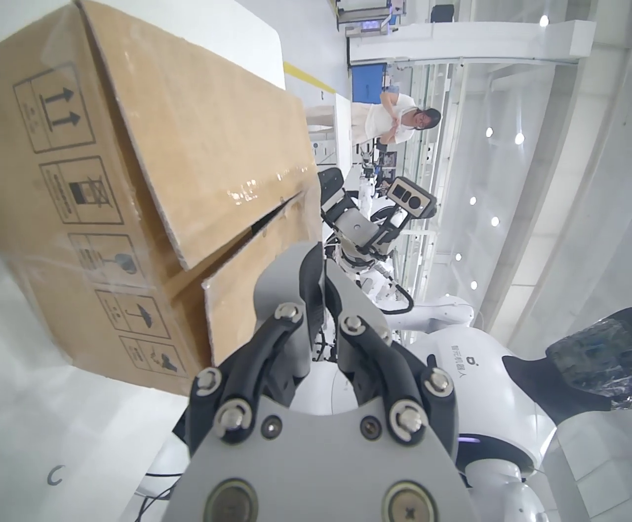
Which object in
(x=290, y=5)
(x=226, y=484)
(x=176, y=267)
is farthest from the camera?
(x=290, y=5)

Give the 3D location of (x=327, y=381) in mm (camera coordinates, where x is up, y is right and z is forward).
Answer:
(-333, 12, 642)

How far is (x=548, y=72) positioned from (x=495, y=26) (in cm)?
128.0

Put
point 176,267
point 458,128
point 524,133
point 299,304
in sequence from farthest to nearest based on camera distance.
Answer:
point 458,128, point 524,133, point 176,267, point 299,304

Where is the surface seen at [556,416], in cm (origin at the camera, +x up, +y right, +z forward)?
(-31.8, 47.5, 42.9)

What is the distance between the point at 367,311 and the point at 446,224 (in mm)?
7180

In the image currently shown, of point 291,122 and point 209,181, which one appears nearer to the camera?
point 209,181

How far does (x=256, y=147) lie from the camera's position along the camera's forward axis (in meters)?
0.201

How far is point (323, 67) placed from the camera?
11.425 feet

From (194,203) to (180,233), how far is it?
21mm

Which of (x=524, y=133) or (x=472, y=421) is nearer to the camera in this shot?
(x=472, y=421)

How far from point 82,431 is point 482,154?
7304 mm

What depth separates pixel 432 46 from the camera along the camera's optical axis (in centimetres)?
445.8

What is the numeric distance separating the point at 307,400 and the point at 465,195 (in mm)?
6918

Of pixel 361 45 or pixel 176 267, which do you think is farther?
pixel 361 45

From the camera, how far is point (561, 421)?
1.414ft

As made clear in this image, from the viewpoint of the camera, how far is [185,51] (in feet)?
0.419

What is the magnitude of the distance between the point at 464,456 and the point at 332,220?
19.73 inches

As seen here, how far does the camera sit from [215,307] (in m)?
0.140

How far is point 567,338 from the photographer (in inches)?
17.92

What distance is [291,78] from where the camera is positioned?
2.442 metres

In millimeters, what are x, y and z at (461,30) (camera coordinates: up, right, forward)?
(4425, 2651, 4127)

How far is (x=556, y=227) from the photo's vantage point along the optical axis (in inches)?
171.29
